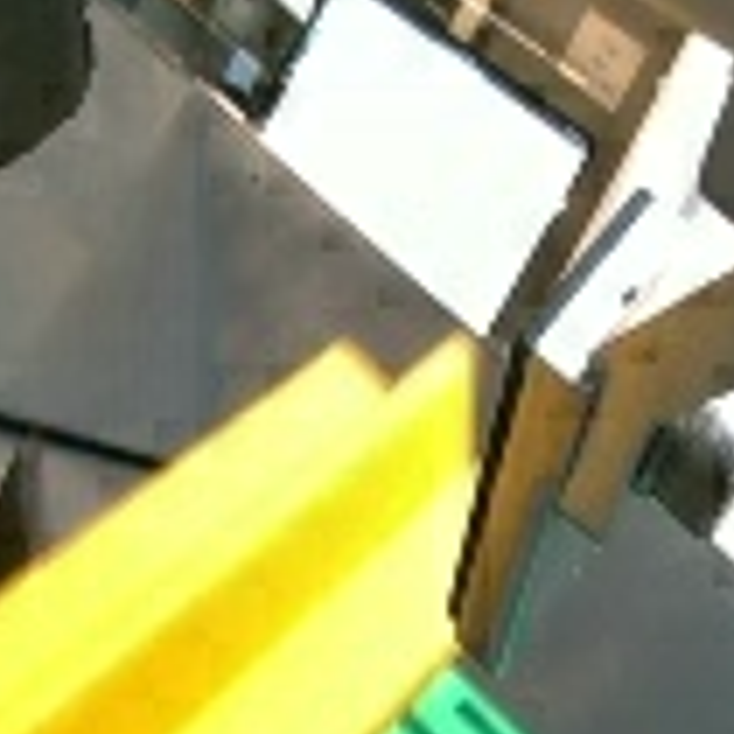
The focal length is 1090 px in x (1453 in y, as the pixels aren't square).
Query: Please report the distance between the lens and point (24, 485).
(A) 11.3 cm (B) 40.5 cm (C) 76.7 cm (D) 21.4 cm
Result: (D)
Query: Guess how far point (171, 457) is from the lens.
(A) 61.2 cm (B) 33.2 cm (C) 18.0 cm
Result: (A)
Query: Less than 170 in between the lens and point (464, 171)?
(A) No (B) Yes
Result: (B)
